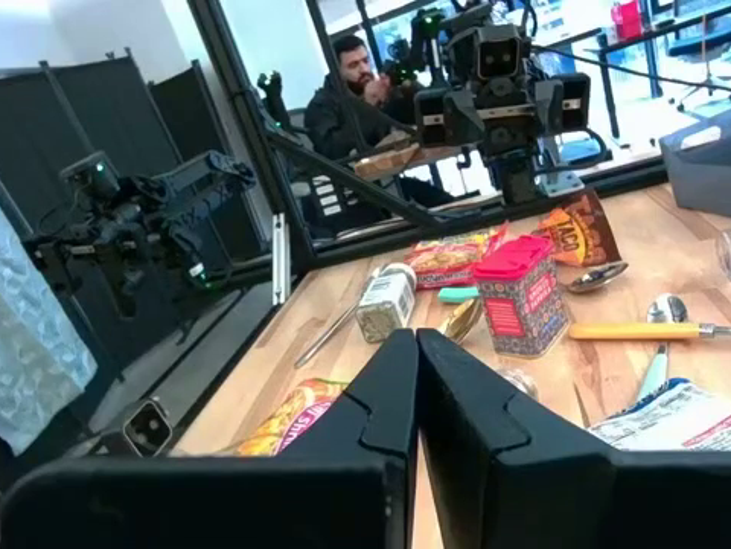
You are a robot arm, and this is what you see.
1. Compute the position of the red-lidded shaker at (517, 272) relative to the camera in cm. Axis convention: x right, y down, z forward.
(10.9, 0.0, 38.8)
